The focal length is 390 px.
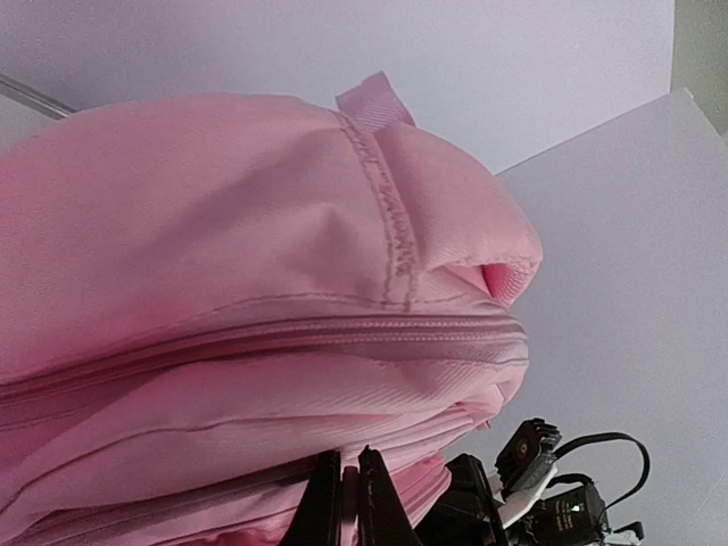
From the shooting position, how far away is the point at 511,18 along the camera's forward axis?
47.2cm

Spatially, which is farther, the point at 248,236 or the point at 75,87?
the point at 75,87

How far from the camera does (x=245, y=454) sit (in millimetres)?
82

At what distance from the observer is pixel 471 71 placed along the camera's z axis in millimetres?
564

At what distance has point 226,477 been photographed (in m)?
0.082

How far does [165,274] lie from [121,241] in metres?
0.014

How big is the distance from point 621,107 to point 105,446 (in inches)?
39.15

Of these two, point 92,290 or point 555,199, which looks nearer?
point 92,290

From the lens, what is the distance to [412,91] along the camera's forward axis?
23.07 inches

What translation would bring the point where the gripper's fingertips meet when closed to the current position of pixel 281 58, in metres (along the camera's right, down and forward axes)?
(-0.102, -0.340, 0.387)

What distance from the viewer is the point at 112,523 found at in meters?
0.073

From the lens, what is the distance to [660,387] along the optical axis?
0.558 metres

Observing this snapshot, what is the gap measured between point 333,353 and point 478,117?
69.7cm

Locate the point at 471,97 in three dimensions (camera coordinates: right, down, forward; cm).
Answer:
(20.7, -29.8, 62.0)

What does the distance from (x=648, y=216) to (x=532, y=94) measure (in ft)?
1.171

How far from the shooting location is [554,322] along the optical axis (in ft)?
2.346

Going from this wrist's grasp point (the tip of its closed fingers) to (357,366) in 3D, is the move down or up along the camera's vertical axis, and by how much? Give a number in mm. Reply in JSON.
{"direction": "up", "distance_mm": 28}

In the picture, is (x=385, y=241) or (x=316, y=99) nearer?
(x=385, y=241)

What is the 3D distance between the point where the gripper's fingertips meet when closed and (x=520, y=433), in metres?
0.213

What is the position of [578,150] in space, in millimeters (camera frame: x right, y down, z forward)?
(518, -266, 767)

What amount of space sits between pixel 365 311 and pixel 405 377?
20mm

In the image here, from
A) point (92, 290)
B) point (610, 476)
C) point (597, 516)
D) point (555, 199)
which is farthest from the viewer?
point (555, 199)

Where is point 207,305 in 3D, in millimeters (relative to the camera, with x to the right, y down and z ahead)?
(-33, 9, 82)

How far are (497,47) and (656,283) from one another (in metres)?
0.545

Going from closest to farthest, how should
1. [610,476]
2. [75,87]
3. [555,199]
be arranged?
[75,87], [610,476], [555,199]

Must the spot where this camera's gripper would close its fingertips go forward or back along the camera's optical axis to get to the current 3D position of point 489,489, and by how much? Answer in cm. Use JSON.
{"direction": "forward", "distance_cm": 17.1}

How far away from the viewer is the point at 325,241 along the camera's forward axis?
9.0 centimetres
